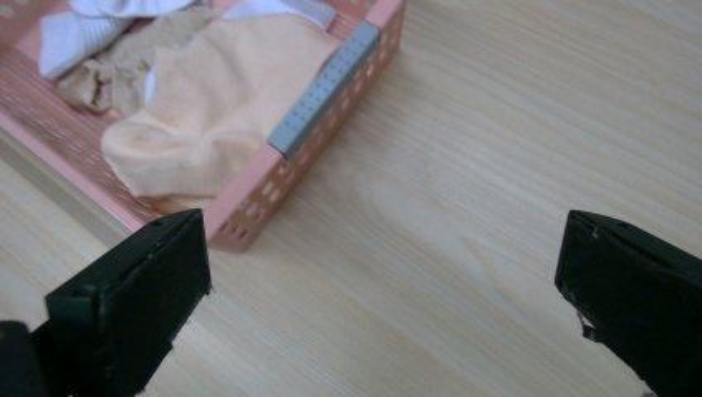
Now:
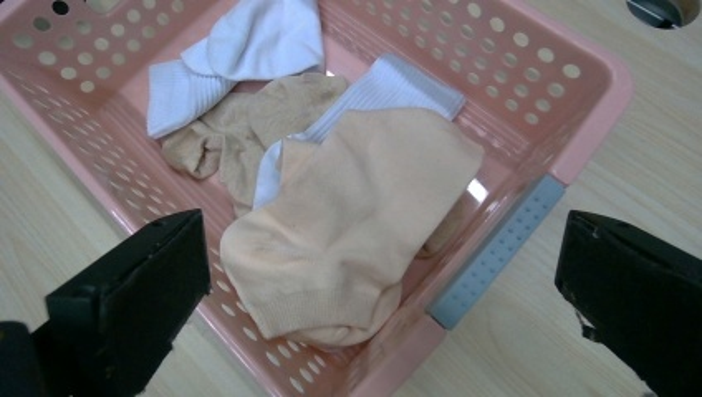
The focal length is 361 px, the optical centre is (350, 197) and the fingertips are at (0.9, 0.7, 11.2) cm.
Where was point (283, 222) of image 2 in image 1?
[162, 118]
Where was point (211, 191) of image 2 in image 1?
[109, 121]
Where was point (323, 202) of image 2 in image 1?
[193, 92]
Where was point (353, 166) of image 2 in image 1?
[219, 59]
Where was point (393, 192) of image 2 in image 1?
[261, 82]
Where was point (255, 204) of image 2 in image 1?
[140, 111]
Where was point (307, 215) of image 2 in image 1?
[180, 106]
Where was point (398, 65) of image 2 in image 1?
out of view
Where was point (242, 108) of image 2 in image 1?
[135, 45]
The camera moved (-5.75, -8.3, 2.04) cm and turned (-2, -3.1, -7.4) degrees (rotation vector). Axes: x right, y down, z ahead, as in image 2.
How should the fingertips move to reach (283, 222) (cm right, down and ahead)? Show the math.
In image 1: (162, 118)
Lens distortion: small
Without the rotation = (162, 118) rotated by (2, 3.1, 7.4) degrees = (197, 85)
Disparity in y = 85 - 222 = -137 px
Pixels from centre = 85 - 197 = -112 px
Depth = (focal length · move down - pixels from centre · move ahead) / disparity = (361 · (-8.3) - (-112) · 2.04) / (-137) = (-2996.3 - (-228.48)) / (-137) = -2767.82 / (-137) = 20.2 cm
Right of the camera = (x - centre x) · depth / focal length = (283 - 350) · 20.2 / 361 = -3.7 cm
Down from the camera = (y - centre y) · depth / focal length = (222 - 197) · 20.2 / 361 = 1.4 cm
From the fingertips = (right, down, depth) - fingertips = (-3.7, 1.4, 20.2) - (0.9, 0.7, 11.2) = (-4.6, 0.7, 9.0) cm
Between the fingers? no
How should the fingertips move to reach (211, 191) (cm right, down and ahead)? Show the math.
In image 1: (109, 121)
Lens distortion: small
Without the rotation = (109, 121) rotated by (2, 3.1, 7.4) degrees = (146, 82)
Disparity in y = 82 - 191 = -109 px
Pixels from centre = 82 - 197 = -115 px
Depth = (focal length · move down - pixels from centre · move ahead) / disparity = (361 · (-8.3) - (-115) · 2.04) / (-109) = (-2996.3 - (-234.6)) / (-109) = -2761.7 / (-109) = 25.3 cm
Right of the camera = (x - centre x) · depth / focal length = (211 - 350) · 25.3 / 361 = -9.7 cm
Down from the camera = (y - centre y) · depth / focal length = (191 - 197) · 25.3 / 361 = -0.4 cm
From the fingertips = (right, down, depth) - fingertips = (-9.7, -0.4, 25.3) - (0.9, 0.7, 11.2) = (-10.6, -1.1, 14.1) cm
Between the fingers? no
